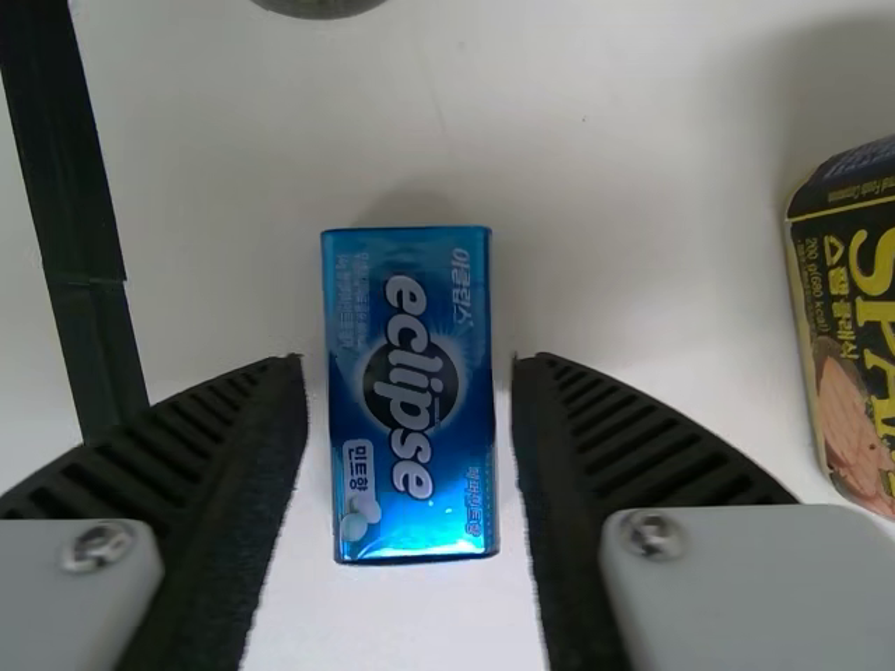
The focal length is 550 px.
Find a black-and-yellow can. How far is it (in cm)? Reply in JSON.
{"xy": [853, 329], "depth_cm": 12.7}
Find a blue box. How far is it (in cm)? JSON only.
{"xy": [416, 399], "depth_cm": 10.7}
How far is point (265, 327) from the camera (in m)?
0.144
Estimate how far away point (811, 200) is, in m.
0.136
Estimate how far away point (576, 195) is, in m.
0.145
